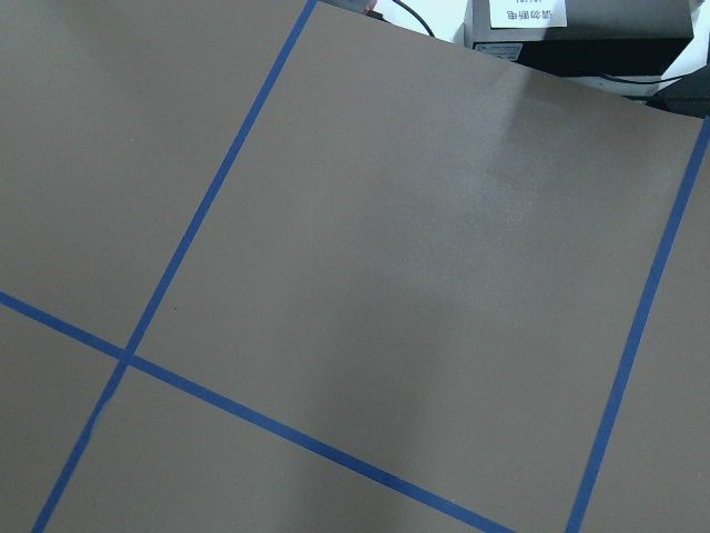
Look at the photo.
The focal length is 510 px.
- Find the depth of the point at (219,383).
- 45.5 centimeters.
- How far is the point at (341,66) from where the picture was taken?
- 51.8 centimeters.
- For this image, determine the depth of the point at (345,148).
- 49.7 centimeters.
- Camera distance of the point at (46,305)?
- 48.2 centimeters.
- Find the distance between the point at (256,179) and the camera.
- 49.7 centimeters.
